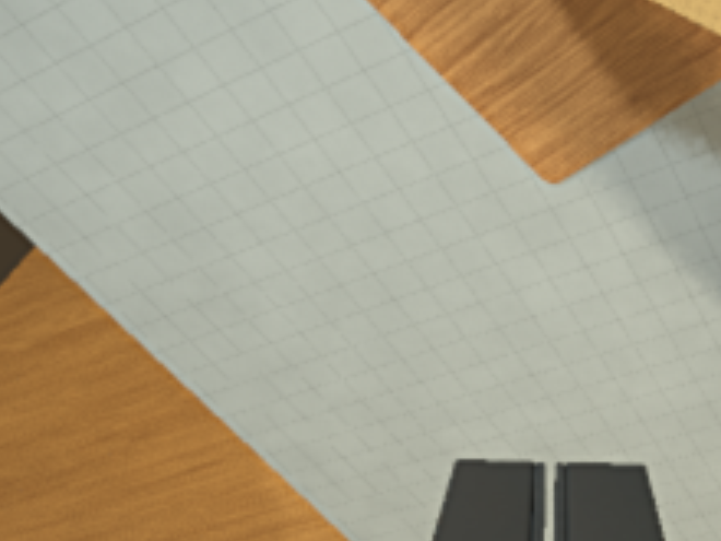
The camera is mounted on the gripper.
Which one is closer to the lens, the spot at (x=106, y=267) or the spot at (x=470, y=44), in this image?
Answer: spot at (x=470, y=44)
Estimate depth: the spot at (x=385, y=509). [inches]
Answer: 28.0
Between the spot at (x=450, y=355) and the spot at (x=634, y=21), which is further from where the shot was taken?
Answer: spot at (x=450, y=355)
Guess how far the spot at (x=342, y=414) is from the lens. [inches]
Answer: 25.1
